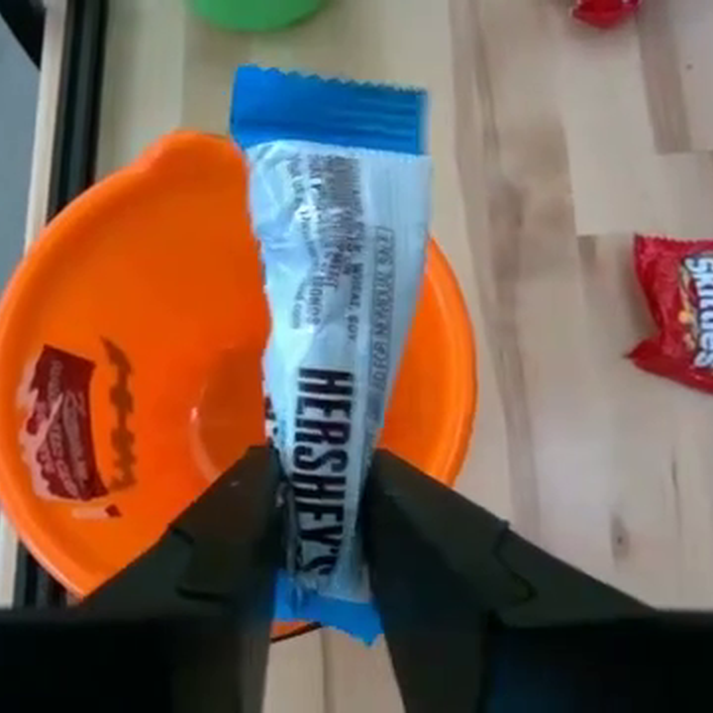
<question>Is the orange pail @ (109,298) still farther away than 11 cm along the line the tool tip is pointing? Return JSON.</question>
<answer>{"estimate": true}</answer>
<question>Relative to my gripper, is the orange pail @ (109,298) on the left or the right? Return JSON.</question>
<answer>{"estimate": "left"}</answer>
